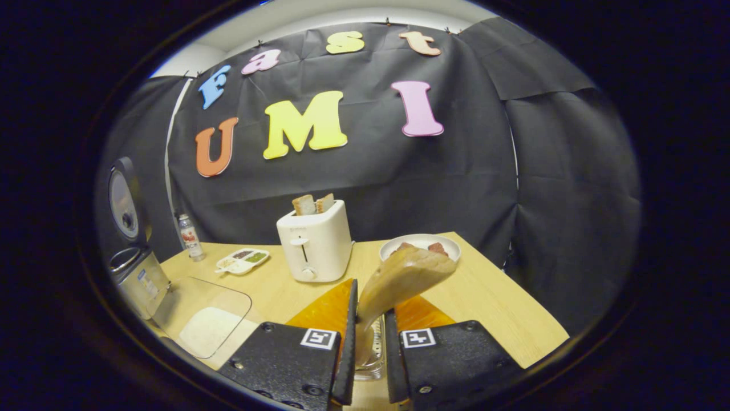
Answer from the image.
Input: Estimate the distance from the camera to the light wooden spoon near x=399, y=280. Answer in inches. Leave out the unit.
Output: 3.0
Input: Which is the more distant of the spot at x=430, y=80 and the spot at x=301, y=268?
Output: spot at x=430, y=80
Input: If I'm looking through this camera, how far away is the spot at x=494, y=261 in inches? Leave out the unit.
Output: 27.6
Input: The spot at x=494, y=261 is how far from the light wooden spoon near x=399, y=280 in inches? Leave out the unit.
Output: 35.5
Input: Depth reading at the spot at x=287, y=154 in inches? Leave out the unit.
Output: 24.7
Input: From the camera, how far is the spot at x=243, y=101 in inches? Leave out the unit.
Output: 22.2
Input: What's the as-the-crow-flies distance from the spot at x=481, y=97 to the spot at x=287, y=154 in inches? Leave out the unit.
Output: 35.4
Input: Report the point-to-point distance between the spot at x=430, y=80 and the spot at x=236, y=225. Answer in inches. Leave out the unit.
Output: 43.8
